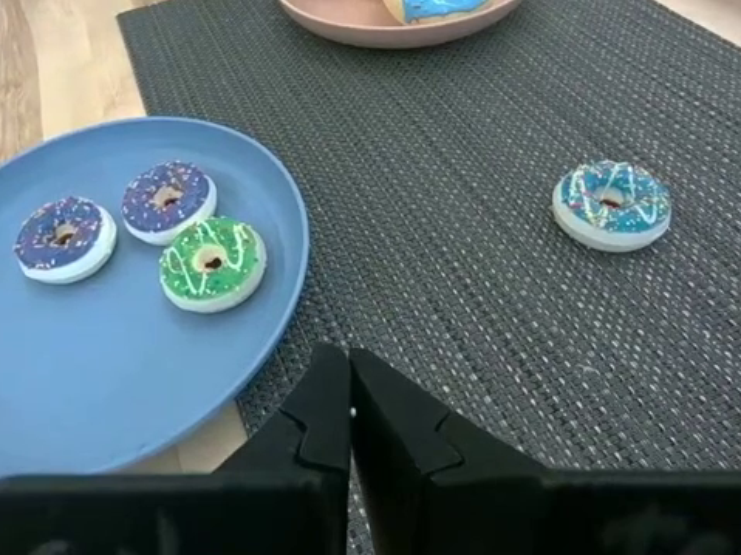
Input: Not the length, the width: how wide is the small blue-iced sprinkled donut at pixel (68, 235) (centimeters)?
Output: Something like 4.8 cm.
Input: How much is the width of the small green-iced donut at pixel (212, 262) (centimeters)?
Output: Something like 4.8 cm.
Input: How far into the scene is the small green-iced donut at pixel (212, 262), counting from the camera (centimeters)?
Output: That's 22.8 cm.
Input: Measure how far the blue plate at pixel (34, 377) and the small blue-iced sprinkled donut at pixel (68, 235) are from each other. (Unit: centimeters)
Output: I get 7.2 cm.
Input: What's the camera's distance to the blue plate (centimeters)?
Output: About 21.5 cm.
